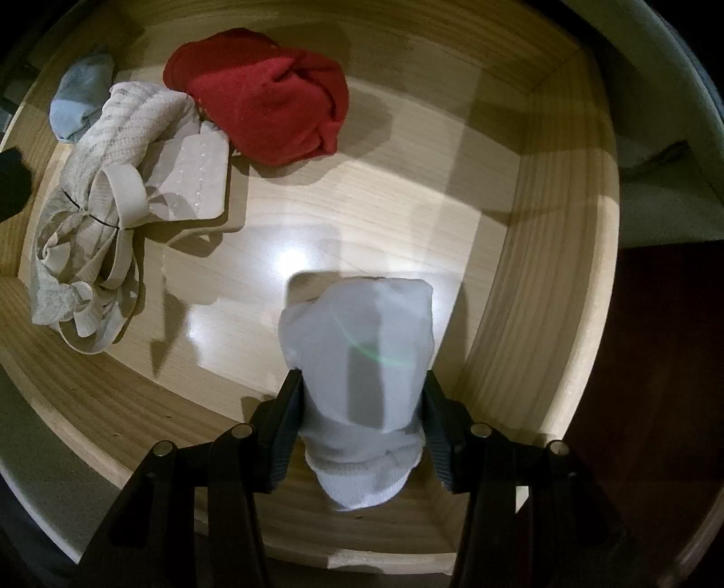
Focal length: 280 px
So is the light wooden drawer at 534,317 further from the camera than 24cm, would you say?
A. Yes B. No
B
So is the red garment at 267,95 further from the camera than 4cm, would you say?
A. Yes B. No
A
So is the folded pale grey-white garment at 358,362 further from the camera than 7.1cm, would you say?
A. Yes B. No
A
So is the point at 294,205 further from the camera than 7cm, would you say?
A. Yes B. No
A
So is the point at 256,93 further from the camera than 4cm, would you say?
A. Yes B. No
A
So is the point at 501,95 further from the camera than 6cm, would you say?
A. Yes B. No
A
